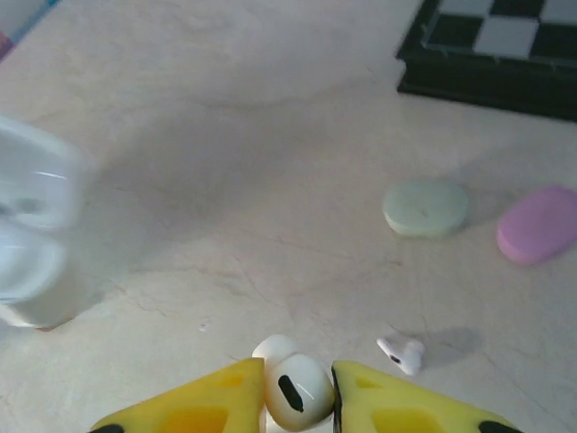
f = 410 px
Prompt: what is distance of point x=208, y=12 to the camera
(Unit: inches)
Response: Estimated at 20 in.

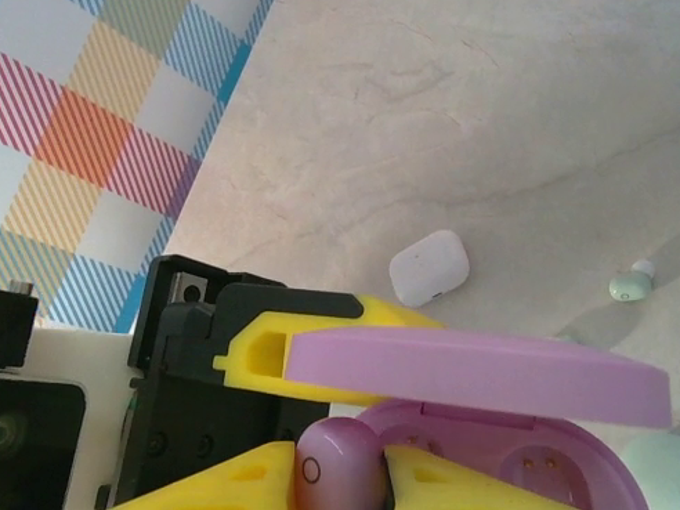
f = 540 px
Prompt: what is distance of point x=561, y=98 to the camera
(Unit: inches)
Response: Estimated at 15 in.

